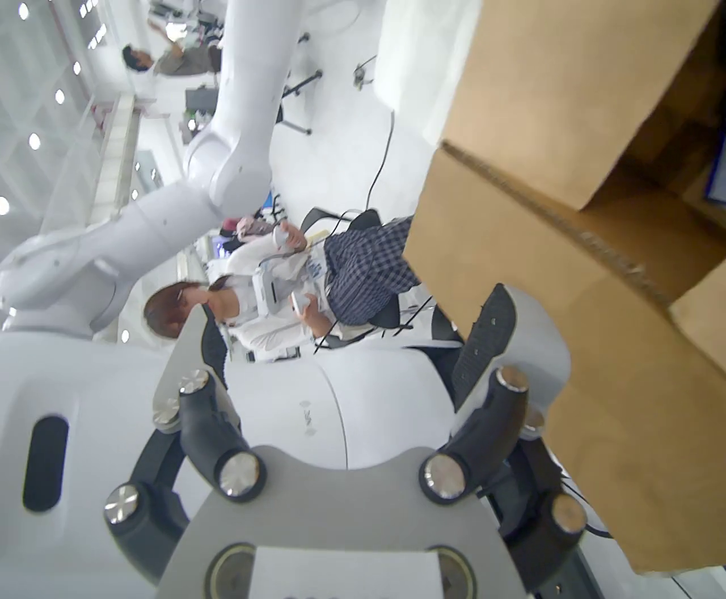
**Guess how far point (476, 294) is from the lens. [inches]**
8.3 in

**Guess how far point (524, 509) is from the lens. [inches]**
2.4 in

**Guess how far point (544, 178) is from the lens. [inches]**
6.4 in

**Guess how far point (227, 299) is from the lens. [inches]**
36.6 in

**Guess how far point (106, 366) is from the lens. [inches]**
9.5 in

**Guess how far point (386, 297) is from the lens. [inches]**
36.5 in

